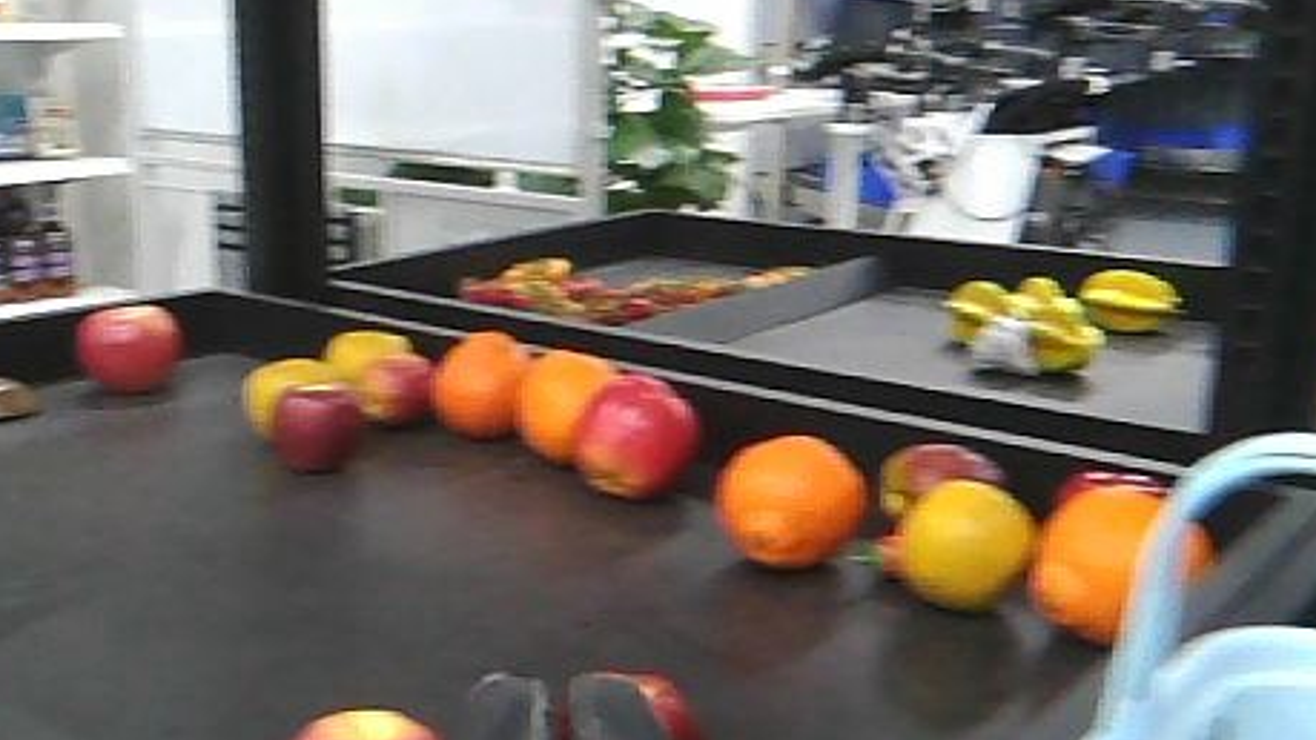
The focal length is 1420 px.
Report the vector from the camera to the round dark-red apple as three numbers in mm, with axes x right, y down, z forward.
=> (-408, -80, 1392)
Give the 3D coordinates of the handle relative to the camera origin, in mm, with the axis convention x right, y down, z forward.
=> (191, 8, 383)
